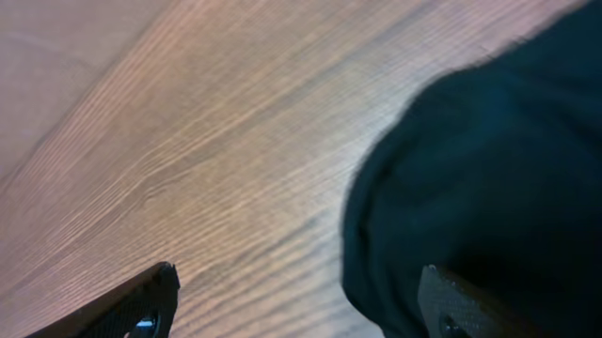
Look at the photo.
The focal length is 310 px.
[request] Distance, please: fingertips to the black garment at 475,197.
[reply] 112 millimetres away.
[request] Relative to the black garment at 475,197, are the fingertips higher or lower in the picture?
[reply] In the picture, the fingertips appear lower than the black garment at 475,197.
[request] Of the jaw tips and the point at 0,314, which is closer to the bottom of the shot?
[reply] The point at 0,314 is nearer the bottom of the shot than the jaw tips.
